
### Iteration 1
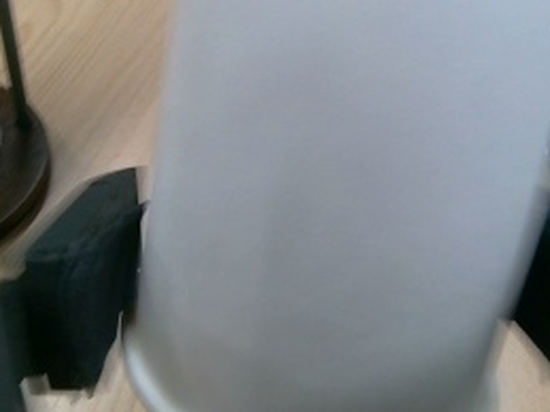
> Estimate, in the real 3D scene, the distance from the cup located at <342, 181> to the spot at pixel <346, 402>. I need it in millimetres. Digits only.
35

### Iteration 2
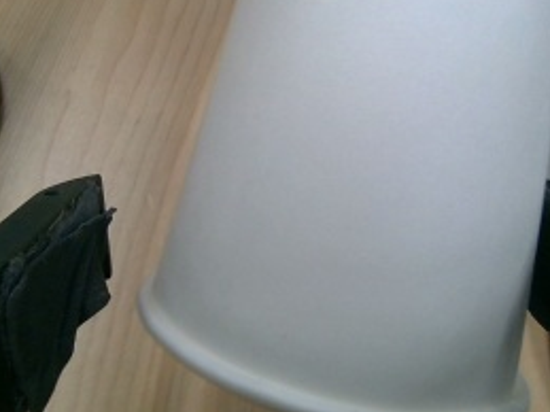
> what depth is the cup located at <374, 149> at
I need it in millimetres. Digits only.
57
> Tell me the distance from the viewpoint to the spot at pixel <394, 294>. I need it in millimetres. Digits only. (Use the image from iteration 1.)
66

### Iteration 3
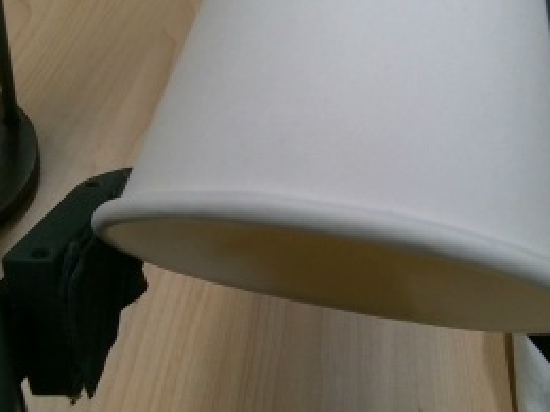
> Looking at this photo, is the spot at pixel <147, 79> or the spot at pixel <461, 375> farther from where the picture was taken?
spot at pixel <147, 79>
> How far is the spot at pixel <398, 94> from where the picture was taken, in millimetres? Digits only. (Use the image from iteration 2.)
56

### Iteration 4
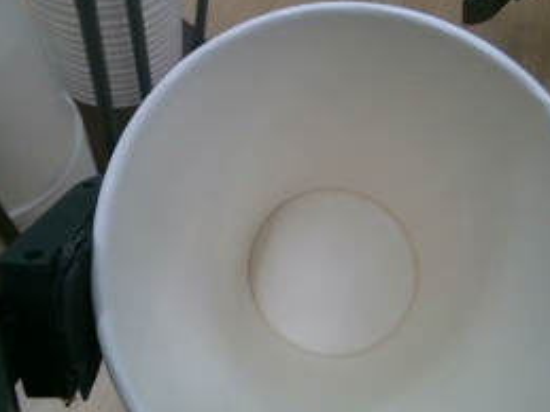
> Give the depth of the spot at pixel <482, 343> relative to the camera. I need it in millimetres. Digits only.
75
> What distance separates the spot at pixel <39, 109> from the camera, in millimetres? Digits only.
150
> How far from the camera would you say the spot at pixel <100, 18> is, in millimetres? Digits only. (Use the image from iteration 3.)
323
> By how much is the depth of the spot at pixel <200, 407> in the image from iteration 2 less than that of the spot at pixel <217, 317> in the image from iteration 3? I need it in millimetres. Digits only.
54
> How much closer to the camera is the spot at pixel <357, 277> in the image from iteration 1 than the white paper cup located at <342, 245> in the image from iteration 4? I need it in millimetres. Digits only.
44
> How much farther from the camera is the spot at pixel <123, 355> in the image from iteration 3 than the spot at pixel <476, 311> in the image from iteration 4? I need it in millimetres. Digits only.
123
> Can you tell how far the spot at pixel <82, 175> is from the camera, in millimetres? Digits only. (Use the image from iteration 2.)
193
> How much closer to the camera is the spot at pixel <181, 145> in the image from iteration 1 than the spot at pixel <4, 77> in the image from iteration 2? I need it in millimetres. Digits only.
132
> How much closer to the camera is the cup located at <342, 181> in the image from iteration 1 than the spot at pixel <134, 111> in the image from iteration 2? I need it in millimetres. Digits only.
151
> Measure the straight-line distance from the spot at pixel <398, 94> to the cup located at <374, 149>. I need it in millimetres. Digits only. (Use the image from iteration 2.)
7
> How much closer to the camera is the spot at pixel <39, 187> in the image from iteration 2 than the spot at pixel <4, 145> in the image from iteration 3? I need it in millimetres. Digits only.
44
